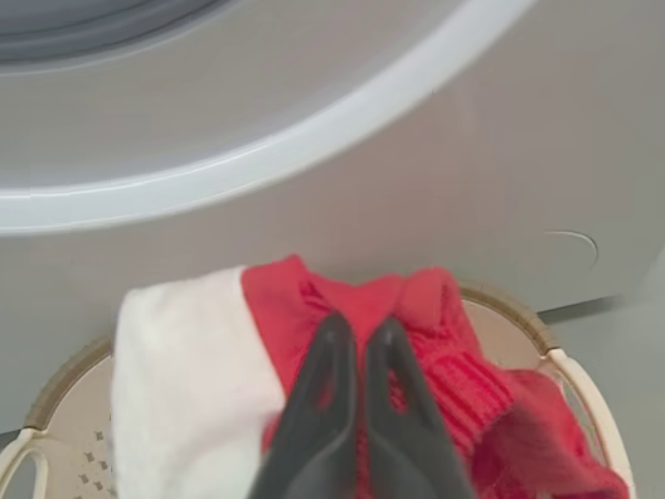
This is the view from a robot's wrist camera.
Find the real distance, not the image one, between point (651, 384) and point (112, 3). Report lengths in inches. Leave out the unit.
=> 19.1
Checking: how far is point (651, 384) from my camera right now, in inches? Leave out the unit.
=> 19.7
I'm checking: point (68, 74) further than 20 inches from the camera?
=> No
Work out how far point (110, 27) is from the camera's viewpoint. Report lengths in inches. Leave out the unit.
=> 10.3
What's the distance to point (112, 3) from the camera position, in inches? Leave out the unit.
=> 10.1
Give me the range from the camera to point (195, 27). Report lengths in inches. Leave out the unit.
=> 10.2
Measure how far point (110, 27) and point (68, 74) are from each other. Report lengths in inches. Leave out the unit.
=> 1.1
